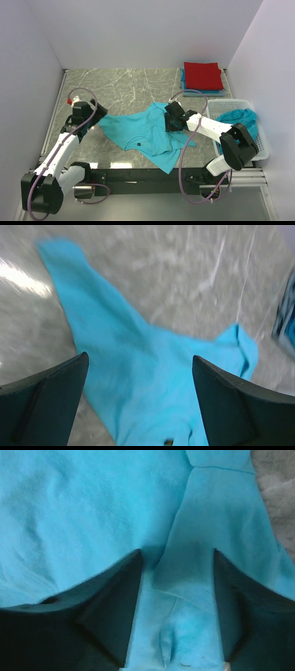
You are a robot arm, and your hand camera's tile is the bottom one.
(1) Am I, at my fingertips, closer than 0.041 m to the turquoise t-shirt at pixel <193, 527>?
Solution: Yes
